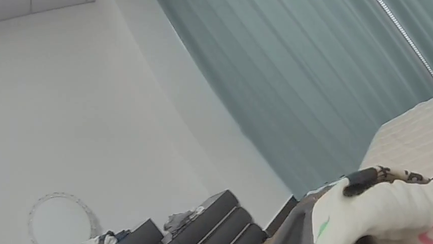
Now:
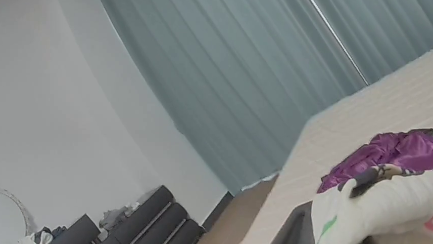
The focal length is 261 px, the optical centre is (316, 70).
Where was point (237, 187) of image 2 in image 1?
[302, 192]
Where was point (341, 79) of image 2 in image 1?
[415, 84]
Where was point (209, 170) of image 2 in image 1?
[275, 175]
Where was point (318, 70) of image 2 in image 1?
[388, 73]
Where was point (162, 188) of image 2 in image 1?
[227, 193]
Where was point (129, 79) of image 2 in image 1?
[195, 86]
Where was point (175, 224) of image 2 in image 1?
[239, 228]
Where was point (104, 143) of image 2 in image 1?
[172, 148]
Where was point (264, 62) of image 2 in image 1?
[330, 66]
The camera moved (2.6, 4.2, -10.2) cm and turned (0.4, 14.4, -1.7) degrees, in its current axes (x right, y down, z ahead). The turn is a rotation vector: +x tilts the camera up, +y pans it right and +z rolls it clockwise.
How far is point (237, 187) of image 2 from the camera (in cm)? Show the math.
Same point in image 1: (302, 192)
Lens distortion: too large to triangulate
Depth ≈ 229.4 cm
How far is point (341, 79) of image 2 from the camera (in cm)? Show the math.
Same point in image 1: (415, 84)
Lens distortion: small
With the camera's turn undone = (415, 84) rotated by (-0.4, -14.4, 1.7) degrees = (345, 87)
Disparity in y = 87 − 79 = 8 px, too small to triangulate
Depth ≈ 177.1 cm
